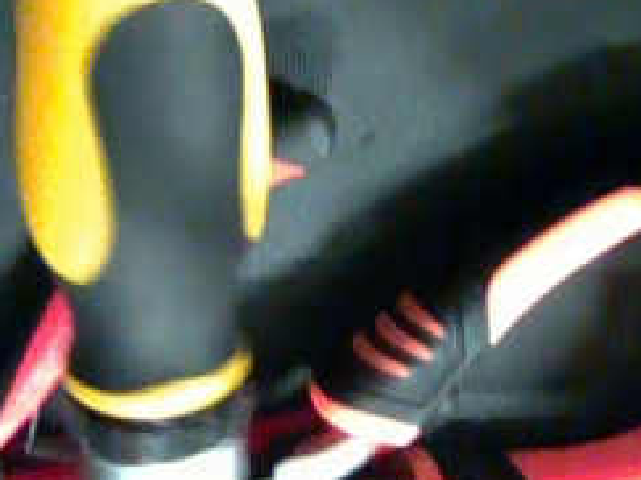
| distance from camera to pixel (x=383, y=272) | 154 millimetres |
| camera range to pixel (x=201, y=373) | 111 millimetres |
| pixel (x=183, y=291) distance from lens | 104 millimetres |
